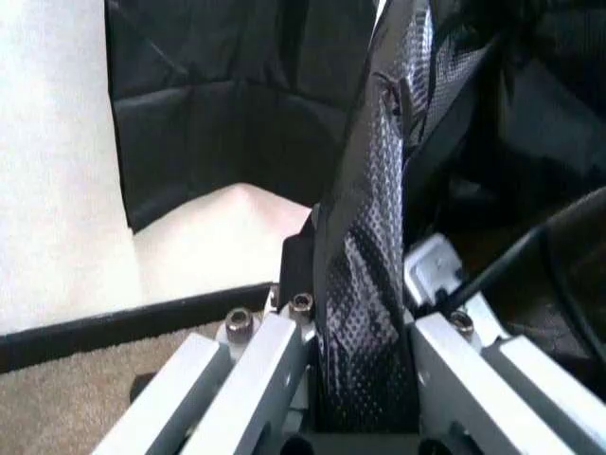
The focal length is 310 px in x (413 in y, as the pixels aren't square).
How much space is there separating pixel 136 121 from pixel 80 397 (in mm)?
320

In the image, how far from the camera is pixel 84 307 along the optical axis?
0.435 m

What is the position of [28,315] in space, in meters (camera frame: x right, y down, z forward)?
(-0.359, 0.086, 0.401)

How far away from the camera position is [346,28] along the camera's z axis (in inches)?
13.84

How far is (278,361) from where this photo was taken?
75mm

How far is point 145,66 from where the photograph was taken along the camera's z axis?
29.1 centimetres

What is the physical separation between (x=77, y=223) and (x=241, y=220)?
0.213 metres

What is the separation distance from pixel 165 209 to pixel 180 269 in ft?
0.435

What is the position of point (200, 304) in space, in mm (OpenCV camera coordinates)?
(-173, 98, 527)

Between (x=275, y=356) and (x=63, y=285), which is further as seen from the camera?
(x=63, y=285)

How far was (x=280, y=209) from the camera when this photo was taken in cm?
50.2

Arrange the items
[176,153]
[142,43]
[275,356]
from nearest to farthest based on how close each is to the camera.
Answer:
[275,356]
[142,43]
[176,153]

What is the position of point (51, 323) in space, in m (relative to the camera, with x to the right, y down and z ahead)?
(-0.347, 0.099, 0.423)

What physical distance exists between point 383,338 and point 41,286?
0.470m

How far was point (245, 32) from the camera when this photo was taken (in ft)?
1.157

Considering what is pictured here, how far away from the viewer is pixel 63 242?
0.375 metres

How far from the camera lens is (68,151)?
331 millimetres

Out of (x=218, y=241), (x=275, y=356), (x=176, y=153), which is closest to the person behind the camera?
(x=275, y=356)

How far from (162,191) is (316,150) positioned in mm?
198

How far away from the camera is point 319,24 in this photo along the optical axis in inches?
13.73

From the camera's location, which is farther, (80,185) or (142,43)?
(80,185)

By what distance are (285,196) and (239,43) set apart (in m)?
0.169
